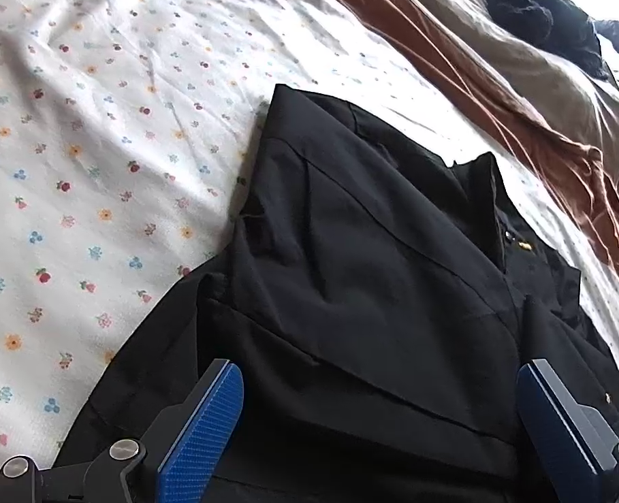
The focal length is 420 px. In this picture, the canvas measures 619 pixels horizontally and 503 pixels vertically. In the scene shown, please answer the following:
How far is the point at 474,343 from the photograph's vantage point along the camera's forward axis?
29.5 centimetres

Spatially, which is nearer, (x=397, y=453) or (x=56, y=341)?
(x=56, y=341)

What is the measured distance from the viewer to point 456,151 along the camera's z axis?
481 millimetres

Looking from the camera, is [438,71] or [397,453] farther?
[438,71]

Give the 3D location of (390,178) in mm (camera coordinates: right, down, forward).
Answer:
(65, -59, 329)

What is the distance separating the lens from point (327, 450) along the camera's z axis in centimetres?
19.4

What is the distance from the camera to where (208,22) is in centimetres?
33.5

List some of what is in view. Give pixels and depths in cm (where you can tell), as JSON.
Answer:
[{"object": "large black jacket", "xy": [374, 295], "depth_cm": 26.3}, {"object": "flower-print bed sheet", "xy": [0, 159]}]

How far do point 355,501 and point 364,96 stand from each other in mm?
375

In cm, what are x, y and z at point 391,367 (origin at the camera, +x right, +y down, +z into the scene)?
(4.9, 7.1, 24.2)

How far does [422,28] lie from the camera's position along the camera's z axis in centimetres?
57.5

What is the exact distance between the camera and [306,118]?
30.7cm

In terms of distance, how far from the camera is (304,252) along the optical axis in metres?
0.252

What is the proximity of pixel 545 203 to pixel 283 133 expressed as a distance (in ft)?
1.560

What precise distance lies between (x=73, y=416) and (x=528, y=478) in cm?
30.3

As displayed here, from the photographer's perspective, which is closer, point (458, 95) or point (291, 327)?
point (291, 327)

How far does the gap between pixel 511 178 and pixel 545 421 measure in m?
0.539

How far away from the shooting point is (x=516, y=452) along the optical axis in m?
0.263
